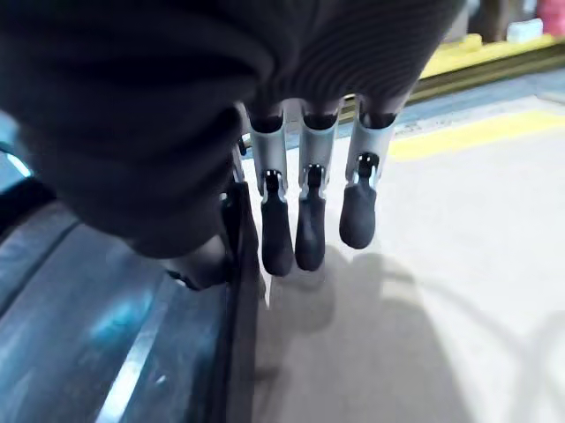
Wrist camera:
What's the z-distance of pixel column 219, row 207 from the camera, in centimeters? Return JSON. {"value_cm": 8}
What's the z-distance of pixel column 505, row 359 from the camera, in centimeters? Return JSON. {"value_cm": 9}
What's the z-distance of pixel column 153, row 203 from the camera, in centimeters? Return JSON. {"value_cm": 6}
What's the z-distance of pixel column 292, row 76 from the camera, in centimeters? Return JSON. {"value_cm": 8}
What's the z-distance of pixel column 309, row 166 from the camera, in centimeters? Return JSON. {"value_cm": 13}
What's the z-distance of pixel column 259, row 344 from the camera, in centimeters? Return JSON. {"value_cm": 12}
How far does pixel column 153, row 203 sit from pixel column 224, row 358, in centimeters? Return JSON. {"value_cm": 5}
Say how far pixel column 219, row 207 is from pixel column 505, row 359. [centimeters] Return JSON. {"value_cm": 10}
